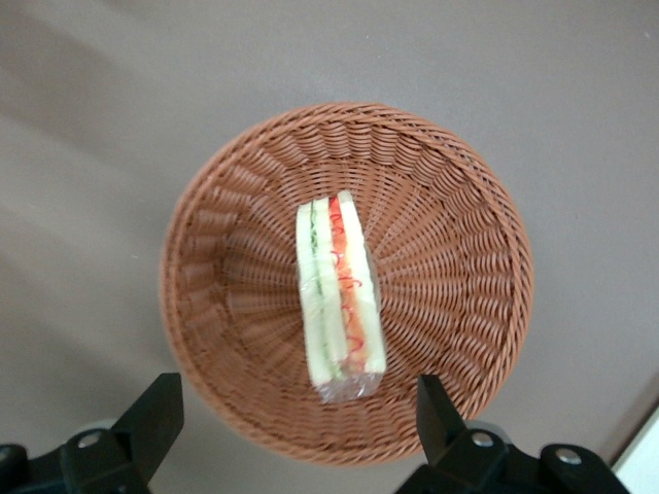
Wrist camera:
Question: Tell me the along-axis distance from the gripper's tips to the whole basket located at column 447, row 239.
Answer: 19.1 centimeters

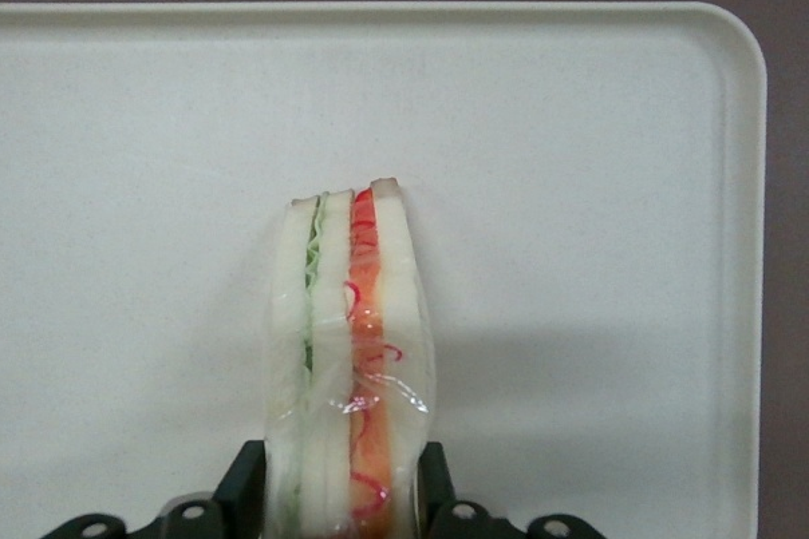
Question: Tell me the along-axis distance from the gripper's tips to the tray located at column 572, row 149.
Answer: 8.0 centimeters

